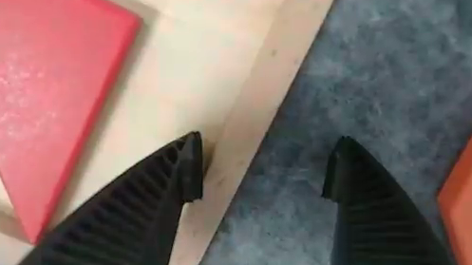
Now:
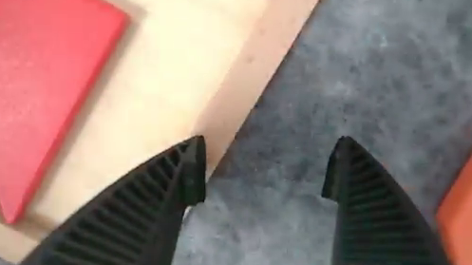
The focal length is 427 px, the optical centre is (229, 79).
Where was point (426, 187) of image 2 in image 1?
[426, 169]
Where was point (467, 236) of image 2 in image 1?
[471, 220]
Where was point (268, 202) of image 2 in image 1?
[258, 191]
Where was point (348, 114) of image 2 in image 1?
[339, 95]
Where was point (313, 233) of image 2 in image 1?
[308, 221]
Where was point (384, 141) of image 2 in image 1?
[378, 122]
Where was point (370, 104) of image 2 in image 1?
[363, 84]
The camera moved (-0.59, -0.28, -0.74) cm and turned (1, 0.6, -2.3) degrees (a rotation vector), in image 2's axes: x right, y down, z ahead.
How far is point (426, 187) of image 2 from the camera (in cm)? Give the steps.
Match in image 1: (426, 169)
Lens distortion: small
Corrected for the turn = (426, 169) rotated by (-1, -0.6, 2.3) degrees = (417, 184)
Shift in x = 417 − 426 = -9 px, too small to triangulate
Depth ≈ 13.3 cm
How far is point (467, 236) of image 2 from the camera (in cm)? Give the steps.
Match in image 1: (471, 220)
Lens distortion: small
Corrected for the turn = (471, 220) rotated by (-1, -0.6, 2.3) degrees = (461, 237)
Shift in x = 461 − 467 = -6 px, too small to triangulate
Depth ≈ 12.7 cm
